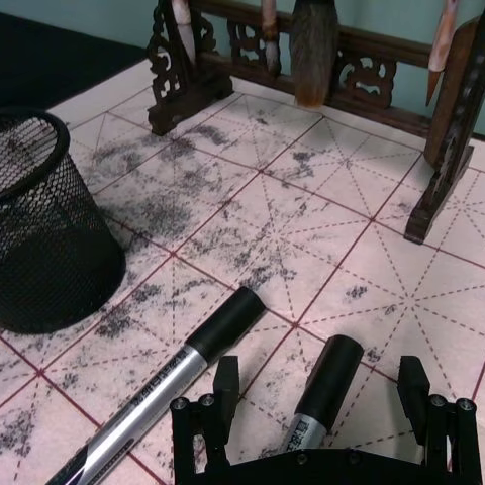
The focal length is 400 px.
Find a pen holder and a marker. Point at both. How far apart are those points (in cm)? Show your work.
Pen holder: pixel (29, 233), depth ≈ 19.0 cm
Marker: pixel (181, 372), depth ≈ 20.0 cm
Difference across the image ≈ 9.9 cm
Depth difference = 20.0 - 19.0 = 1.0 cm
Total distance = √(difference across the image² + depth difference²) = √(9.9² + 1.0²) = 10.0 cm
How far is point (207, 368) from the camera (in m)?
0.22
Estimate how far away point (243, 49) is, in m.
0.32
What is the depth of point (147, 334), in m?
0.23
